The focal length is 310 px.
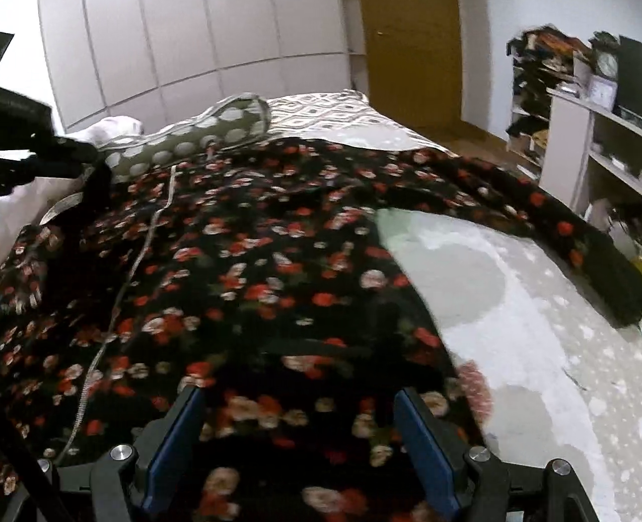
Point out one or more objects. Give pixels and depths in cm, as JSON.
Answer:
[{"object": "floral dress", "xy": [255, 283], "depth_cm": 21.9}, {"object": "bed", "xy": [531, 343], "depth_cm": 17.4}, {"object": "dotted pillow", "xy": [205, 137], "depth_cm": 55.7}]

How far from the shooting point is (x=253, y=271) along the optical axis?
0.755 feet

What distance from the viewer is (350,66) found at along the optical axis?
210.5 cm

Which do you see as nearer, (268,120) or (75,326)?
(75,326)

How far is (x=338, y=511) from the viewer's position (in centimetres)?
10.1

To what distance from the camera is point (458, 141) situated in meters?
2.47

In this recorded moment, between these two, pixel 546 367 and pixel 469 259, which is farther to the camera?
pixel 469 259

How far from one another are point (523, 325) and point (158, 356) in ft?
0.82

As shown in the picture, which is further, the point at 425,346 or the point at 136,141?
the point at 136,141

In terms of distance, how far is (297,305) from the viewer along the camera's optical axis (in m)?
0.21

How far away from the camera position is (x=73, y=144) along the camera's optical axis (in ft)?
0.61

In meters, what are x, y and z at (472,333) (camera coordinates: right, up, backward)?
(0.104, -0.046, -0.189)

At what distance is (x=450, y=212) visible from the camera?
287 millimetres

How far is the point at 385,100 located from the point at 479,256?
107.33 inches

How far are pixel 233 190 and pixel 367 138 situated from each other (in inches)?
13.63

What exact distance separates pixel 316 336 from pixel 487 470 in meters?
0.14

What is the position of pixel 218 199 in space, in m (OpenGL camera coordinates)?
(-0.115, 0.073, -0.334)

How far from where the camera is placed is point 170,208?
0.37 metres
